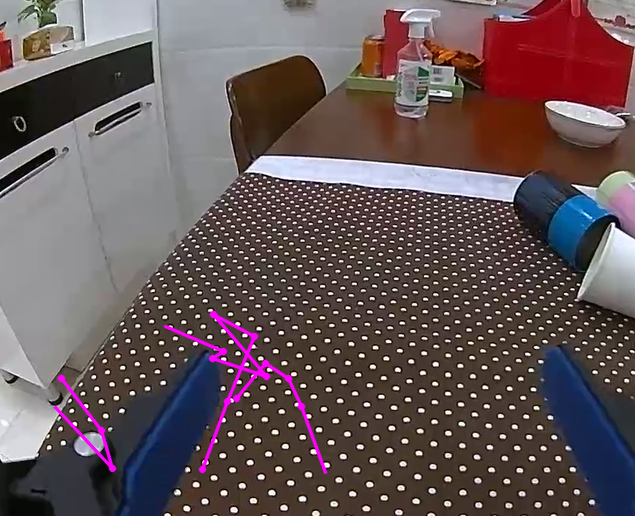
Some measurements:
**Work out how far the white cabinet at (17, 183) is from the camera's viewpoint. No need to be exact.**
~907 mm

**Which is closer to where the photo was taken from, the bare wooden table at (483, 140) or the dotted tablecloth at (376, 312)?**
the dotted tablecloth

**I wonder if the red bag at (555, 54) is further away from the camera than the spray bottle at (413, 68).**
yep

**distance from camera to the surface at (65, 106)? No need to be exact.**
~1028 mm

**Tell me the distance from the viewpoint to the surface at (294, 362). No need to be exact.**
~308 mm

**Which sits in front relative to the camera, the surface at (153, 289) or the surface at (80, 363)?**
the surface at (153, 289)

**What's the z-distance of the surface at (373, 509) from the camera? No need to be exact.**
~212 mm

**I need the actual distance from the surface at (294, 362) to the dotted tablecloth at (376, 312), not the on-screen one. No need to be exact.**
~83 mm

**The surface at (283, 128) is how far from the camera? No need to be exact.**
~917 mm

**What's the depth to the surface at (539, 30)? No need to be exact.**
~922 mm

